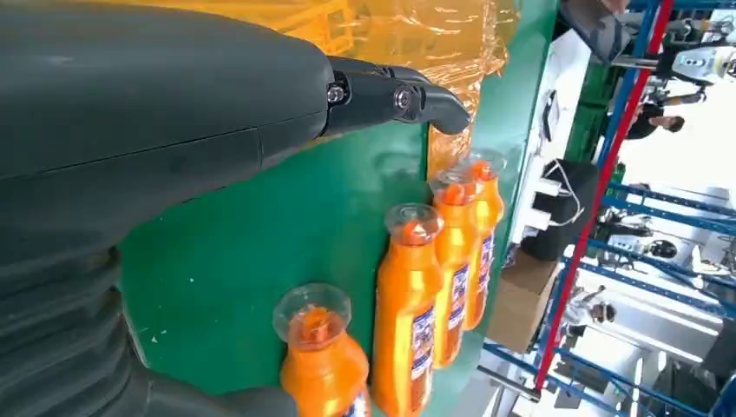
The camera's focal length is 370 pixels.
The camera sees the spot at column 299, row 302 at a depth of 0.31 metres.
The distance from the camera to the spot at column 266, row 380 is 0.33 metres.
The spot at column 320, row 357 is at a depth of 0.30 metres.
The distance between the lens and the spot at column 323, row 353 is 0.30 metres.
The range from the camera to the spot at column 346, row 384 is 0.32 metres.
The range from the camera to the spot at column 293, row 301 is 0.32 metres.
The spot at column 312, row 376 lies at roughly 0.31 metres from the camera.
